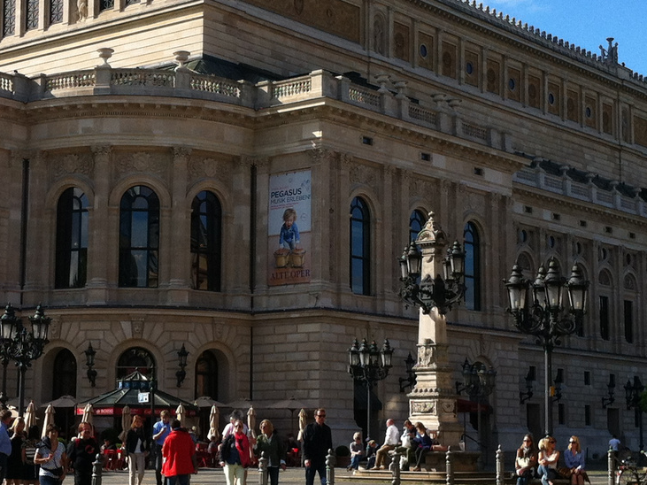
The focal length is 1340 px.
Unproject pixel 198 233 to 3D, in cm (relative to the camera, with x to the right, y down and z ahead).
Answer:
(-476, -36, 5097)

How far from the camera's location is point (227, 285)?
51328 mm

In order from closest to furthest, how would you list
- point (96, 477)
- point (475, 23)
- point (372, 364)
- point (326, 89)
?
point (96, 477) < point (372, 364) < point (326, 89) < point (475, 23)

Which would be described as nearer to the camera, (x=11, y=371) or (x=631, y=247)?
(x=11, y=371)

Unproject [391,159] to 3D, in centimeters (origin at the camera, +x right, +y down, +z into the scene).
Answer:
(271, -330, 5355)

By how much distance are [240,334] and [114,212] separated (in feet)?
21.7

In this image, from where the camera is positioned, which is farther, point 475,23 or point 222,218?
point 475,23

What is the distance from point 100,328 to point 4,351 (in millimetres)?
12274

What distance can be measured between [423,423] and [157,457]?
24.4 ft

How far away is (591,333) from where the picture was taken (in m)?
74.8

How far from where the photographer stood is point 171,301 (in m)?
49.5

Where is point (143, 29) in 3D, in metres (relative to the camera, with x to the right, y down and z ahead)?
(-7.63, -9.04, 56.48)

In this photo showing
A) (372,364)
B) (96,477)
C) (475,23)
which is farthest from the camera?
(475,23)

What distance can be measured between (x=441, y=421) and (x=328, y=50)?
2905 centimetres

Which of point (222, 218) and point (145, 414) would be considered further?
point (222, 218)

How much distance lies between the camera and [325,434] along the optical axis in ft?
81.2

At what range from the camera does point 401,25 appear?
217 feet

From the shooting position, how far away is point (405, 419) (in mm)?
51654

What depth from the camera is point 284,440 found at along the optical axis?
161 ft

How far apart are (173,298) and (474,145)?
51.3ft

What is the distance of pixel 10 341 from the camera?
36.5m

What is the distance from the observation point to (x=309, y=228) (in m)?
50.4

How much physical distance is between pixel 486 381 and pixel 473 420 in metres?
5.33
